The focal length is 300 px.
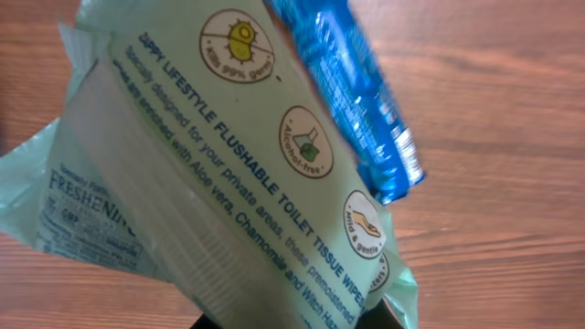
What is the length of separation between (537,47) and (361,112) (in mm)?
151

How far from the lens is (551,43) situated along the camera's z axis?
223 millimetres

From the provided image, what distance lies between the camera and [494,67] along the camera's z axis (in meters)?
0.229

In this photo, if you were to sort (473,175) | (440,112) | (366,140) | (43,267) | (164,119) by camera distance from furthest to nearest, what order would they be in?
(43,267)
(473,175)
(440,112)
(366,140)
(164,119)

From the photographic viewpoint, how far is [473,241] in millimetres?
291

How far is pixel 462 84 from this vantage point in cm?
23.3

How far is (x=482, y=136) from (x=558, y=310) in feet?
0.796

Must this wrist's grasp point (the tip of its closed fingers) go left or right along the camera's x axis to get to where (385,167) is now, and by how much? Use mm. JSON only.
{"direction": "right", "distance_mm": 67}

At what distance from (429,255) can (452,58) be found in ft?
0.612

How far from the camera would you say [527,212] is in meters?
0.279

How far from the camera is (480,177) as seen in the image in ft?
0.868

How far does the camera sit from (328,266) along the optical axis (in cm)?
6.6

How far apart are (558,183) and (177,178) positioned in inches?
13.28

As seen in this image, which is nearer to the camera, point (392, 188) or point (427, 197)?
point (392, 188)

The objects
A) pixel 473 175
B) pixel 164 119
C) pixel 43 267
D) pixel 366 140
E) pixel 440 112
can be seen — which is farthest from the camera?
pixel 43 267

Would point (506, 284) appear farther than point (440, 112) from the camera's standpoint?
Yes

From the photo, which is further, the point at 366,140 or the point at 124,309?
the point at 124,309

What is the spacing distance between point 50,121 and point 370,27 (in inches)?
10.40

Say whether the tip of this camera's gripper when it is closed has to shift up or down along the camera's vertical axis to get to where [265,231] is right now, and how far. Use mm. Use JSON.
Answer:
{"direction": "up", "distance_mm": 20}

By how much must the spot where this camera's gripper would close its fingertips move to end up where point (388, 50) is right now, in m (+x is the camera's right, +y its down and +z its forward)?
(0.073, -0.120, 0.128)

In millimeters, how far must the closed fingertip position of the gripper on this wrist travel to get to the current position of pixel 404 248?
231

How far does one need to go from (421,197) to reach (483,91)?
10.2cm

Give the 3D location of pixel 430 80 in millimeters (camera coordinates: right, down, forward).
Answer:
(107, -67, 232)

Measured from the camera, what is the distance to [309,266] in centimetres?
6.3

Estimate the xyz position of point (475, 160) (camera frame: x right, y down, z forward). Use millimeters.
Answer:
(159, -5, 258)

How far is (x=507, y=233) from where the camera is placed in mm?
288

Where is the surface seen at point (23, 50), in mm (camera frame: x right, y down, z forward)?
(-202, -86, 220)
